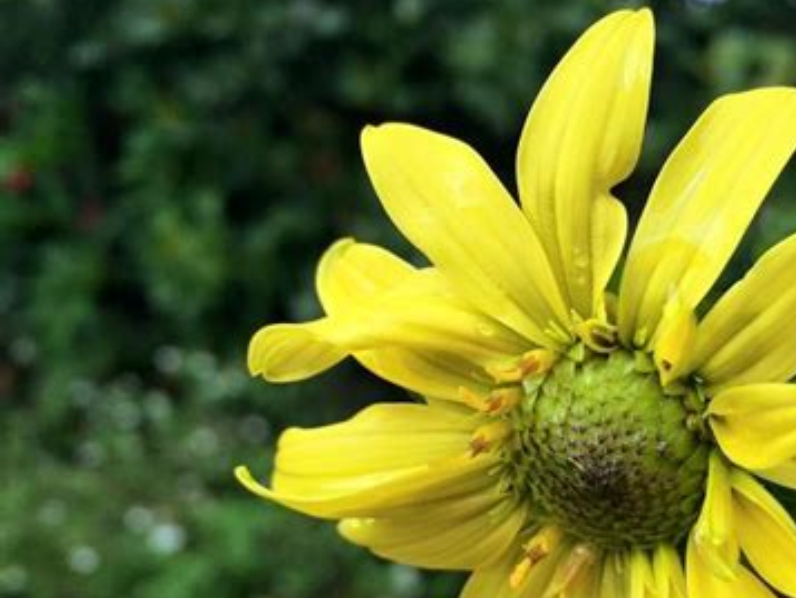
Prompt: Looking at this photo, what's the depth of the point at (x=337, y=449) (centimetres)?
Response: ~20.3 cm.

Prompt: Looking at this photo, what's the depth of the flower disc florets (centimetres)?
Response: ~20.3 cm.

Prompt: Looking at this photo, what's the depth of the yellow petal at (x=587, y=152) (centimetres)?
Response: ~19.3 cm.

Prompt: Looking at this photo, what's the depth of the point at (x=560, y=592) (centimetres)?
Response: ~20.5 cm.

